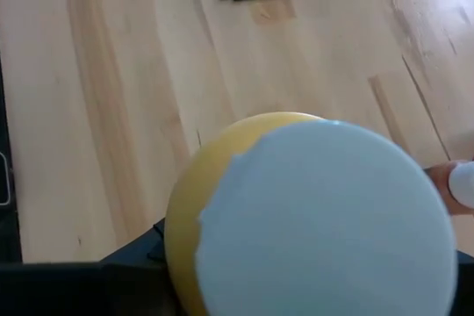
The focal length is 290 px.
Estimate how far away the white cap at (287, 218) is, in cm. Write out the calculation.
True span ≈ 4.6 cm
Edge pixels: (200, 218), (448, 218)
Apparent span = 448 − 200 = 248 px
Distance = focal length × true span / apparent span = 290 × 4.6 / 248 = 5.4 cm
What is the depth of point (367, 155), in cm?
5.5
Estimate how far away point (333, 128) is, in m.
0.056
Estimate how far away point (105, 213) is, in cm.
22.6
